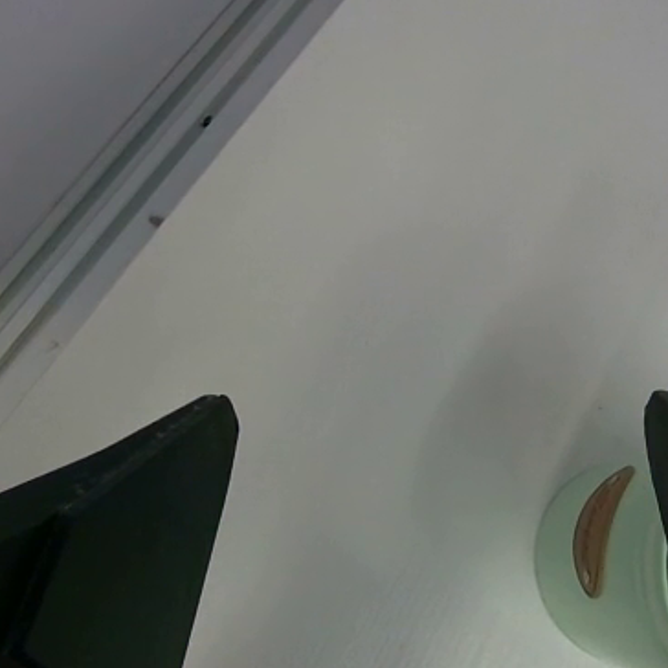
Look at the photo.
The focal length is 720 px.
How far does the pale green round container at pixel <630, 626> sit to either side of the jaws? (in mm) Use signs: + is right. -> 73
